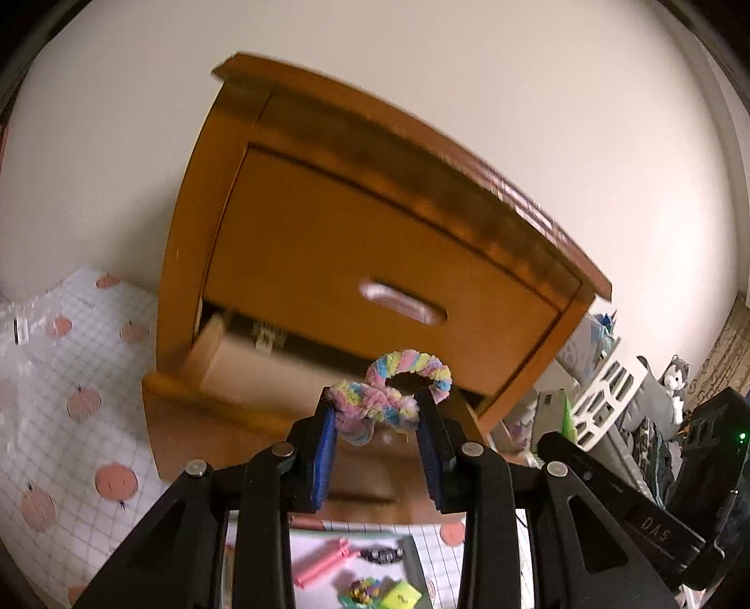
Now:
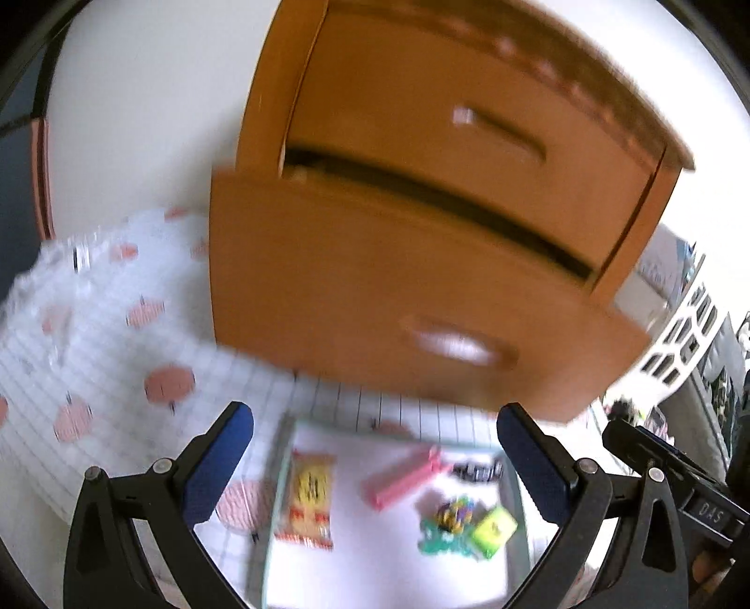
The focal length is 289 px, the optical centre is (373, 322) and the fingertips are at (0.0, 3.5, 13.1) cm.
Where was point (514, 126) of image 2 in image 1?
[418, 294]
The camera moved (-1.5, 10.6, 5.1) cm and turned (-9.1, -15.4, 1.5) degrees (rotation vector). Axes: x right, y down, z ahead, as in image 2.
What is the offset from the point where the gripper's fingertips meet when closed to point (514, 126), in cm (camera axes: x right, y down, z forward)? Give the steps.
Match in image 1: (418, 294)
Lens distortion: too large to triangulate
Depth by eye ≈ 19.4 cm
Right of the camera ≈ 12.9 cm
Down from the camera ≈ -17.9 cm
Offset = (right, down, depth) − fingertips = (12.9, -17.9, 19.4) − (0.0, 3.5, 13.1) = (12.9, -21.4, 6.3) cm
Between the fingers? no
